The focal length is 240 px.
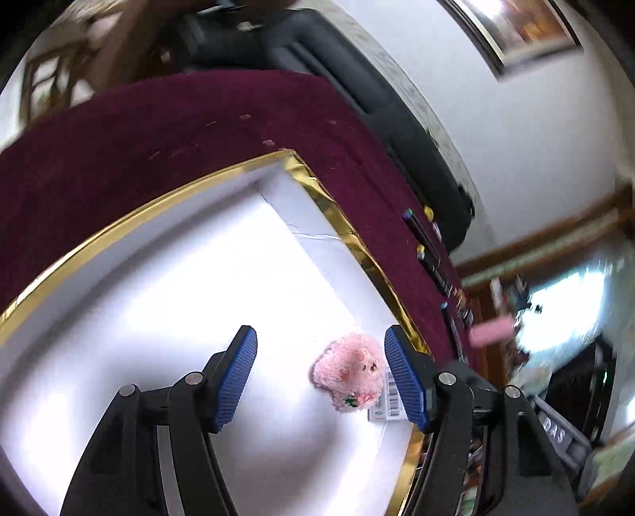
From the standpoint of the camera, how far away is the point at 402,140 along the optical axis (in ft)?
3.765

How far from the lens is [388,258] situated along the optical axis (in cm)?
29.9

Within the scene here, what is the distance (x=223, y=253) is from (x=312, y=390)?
10.0cm

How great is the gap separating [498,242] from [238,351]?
83.36 inches

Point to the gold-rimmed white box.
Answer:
[359,242]

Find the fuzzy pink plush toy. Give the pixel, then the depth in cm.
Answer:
[349, 371], 14.4 cm

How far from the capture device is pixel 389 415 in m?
0.159

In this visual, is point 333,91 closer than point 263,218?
No

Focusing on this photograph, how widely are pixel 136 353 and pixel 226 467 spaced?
7.0 centimetres

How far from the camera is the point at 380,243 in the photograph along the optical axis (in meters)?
0.296

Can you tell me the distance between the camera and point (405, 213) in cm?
41.9

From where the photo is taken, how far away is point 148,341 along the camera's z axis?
0.272 ft

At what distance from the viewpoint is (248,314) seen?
127mm

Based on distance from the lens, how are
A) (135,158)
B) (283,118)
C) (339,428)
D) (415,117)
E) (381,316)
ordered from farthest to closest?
(415,117) > (283,118) > (381,316) > (339,428) > (135,158)

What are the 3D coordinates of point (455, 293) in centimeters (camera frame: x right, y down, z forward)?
(35.7, 6.3, 56.0)

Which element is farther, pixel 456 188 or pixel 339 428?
pixel 456 188

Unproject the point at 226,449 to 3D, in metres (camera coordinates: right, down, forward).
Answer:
(-0.045, 0.088, 0.088)

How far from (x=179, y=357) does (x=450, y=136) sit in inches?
66.93

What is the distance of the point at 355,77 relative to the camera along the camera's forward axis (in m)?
0.963
